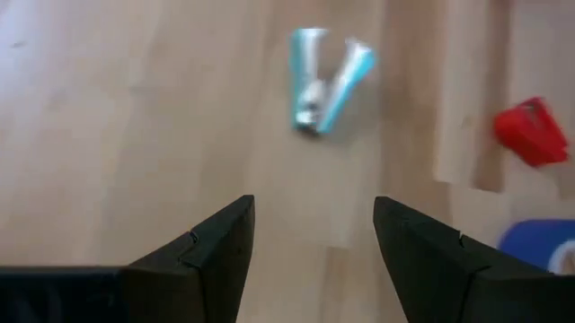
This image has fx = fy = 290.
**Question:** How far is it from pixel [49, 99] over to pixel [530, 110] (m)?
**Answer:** 0.280 m.

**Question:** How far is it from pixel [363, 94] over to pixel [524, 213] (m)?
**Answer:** 0.124 m.

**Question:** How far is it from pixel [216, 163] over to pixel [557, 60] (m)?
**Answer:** 0.240 m.

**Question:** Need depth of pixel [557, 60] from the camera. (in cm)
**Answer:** 19.9 cm.

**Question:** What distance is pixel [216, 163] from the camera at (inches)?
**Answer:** 6.5 in.

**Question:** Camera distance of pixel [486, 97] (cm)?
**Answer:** 18.9 cm.

